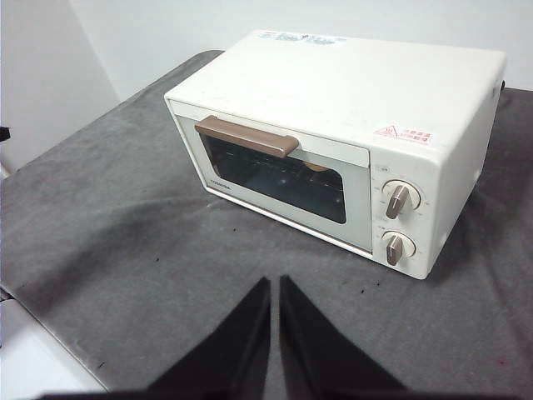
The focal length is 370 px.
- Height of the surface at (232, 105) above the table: 8.0in
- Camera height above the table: 16.5in
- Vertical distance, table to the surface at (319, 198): 3.7in
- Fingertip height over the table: 12.3in
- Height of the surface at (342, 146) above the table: 7.6in
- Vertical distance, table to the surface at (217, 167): 3.2in
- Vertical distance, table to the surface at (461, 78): 8.2in
